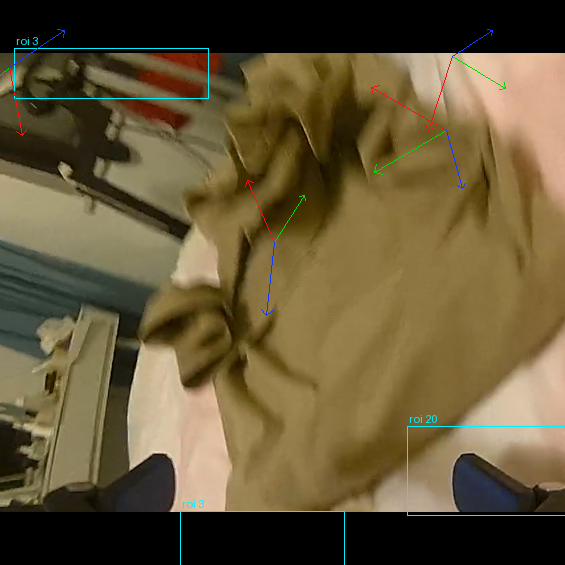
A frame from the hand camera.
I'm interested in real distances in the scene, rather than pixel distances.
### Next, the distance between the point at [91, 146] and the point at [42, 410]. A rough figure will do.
0.9 meters

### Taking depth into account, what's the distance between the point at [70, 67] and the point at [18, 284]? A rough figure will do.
1.2 meters

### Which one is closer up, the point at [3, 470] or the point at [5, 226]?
the point at [3, 470]

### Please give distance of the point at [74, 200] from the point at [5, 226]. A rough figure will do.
0.3 meters

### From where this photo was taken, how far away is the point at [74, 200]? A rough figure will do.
1.8 meters

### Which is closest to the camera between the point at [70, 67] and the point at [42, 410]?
the point at [70, 67]

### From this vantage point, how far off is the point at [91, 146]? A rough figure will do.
1.6 meters

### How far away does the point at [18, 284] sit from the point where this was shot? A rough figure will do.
1.8 meters

